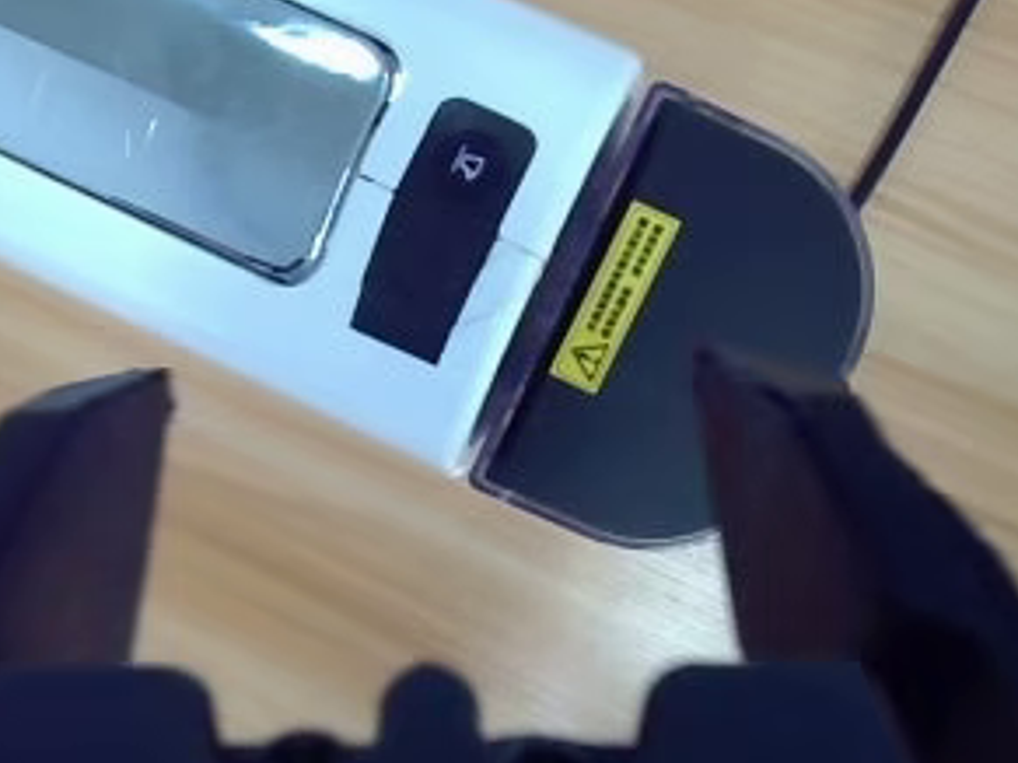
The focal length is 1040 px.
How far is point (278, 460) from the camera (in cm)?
43.2
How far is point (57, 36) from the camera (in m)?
0.202
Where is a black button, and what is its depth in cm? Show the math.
Location: (449, 208)
Endpoints: (388, 341), (492, 111)
Size in the image = √((492 - 388)² + (341 - 111)²) = 252 px
True size ≈ 4.7 cm
Depth = focal length × true size / size in the image = 1040 × 4.7 / 252 = 19.4 cm
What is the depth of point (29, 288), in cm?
44.0
